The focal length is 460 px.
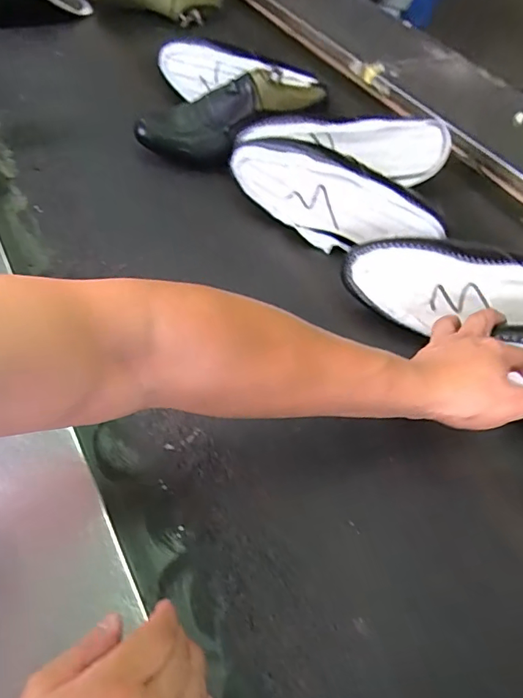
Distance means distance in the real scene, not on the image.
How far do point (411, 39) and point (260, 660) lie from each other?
3.466ft

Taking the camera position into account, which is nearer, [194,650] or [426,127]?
[194,650]

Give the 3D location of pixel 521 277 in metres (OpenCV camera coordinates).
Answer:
(0.251, -0.064, 0.521)

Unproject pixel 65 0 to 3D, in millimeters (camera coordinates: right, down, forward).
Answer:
(-417, -708, 980)

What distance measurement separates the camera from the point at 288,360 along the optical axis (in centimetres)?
31.5

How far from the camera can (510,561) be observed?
1.295 ft

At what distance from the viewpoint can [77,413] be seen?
0.838ft

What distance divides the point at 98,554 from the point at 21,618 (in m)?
0.063

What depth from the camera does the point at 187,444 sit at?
409 millimetres

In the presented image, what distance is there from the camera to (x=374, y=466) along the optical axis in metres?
0.433

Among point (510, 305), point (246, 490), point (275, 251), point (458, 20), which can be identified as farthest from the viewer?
point (458, 20)

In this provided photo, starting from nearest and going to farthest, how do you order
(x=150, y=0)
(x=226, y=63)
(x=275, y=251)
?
(x=275, y=251) → (x=226, y=63) → (x=150, y=0)

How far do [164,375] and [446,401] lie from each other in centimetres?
22.3

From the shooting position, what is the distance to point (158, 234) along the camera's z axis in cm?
66.0

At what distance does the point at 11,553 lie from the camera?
11.28 inches

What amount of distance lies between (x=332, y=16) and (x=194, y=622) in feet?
3.913

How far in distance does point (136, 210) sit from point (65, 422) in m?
0.474

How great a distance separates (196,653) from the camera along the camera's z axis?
0.271 metres

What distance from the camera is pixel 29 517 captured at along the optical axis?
30.4 cm

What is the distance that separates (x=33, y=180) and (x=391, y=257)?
1.632 feet

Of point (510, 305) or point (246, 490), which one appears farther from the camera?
point (510, 305)

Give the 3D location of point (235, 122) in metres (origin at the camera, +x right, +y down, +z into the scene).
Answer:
(-0.045, -0.306, 0.681)
